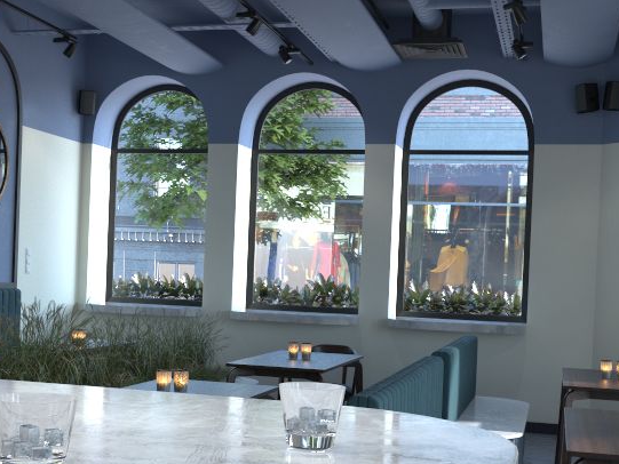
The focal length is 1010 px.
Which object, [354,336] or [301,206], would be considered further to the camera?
[301,206]

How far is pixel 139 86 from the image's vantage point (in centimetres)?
1086

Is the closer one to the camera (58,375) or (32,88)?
(58,375)

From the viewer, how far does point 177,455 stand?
1537mm

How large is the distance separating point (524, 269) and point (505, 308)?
0.42 m

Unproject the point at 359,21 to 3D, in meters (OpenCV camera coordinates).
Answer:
(0.39, -1.67, 8.21)

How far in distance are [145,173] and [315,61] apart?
229 cm

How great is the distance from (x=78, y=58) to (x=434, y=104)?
3.69 meters

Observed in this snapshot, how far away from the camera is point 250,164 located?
10685 millimetres

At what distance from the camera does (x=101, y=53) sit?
35.0ft

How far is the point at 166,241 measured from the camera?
35.9ft

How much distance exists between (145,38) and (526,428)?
495cm

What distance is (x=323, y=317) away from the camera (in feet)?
31.7

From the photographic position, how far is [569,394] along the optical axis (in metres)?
6.42

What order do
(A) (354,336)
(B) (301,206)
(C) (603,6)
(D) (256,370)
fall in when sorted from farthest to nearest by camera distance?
1. (B) (301,206)
2. (A) (354,336)
3. (C) (603,6)
4. (D) (256,370)

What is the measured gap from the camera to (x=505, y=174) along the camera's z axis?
10133mm

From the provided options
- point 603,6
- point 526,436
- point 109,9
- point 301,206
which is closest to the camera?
point 603,6

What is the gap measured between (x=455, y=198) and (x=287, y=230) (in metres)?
1.76

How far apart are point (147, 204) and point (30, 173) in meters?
1.68

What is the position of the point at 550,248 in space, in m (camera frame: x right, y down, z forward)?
(2.23, 0.16, 9.51)

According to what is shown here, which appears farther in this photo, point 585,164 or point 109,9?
point 585,164

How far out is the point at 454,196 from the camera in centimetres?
1024

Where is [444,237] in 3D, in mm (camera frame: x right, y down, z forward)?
(1345, 56, 10240)
